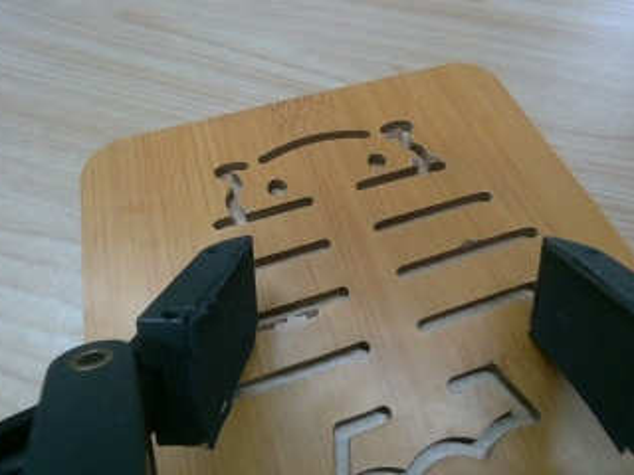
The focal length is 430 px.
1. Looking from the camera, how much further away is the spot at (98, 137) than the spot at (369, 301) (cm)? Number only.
5.4
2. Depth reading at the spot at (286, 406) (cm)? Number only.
8.4
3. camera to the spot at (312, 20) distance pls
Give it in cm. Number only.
17.7
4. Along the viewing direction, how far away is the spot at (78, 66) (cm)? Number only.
16.8
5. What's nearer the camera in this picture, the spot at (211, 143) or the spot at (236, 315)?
spot at (236, 315)
